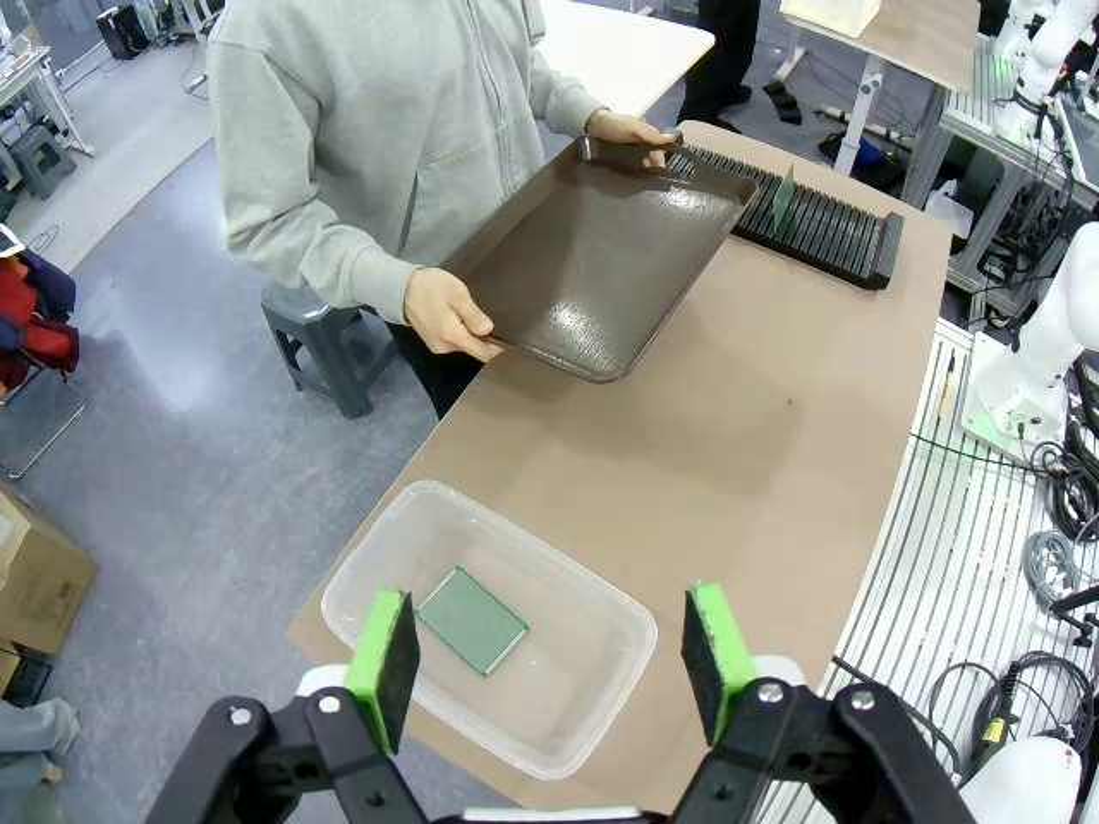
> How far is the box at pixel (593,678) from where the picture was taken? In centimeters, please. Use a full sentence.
From the lens, the box at pixel (593,678) is about 66.6 centimeters away.
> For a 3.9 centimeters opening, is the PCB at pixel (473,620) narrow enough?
no
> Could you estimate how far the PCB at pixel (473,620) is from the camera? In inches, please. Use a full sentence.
From the viewpoint of this photo, the PCB at pixel (473,620) is 27.7 inches away.
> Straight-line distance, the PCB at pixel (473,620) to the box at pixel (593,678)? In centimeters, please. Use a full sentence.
A straight line from the PCB at pixel (473,620) to the box at pixel (593,678) would be 15.7 centimeters long.
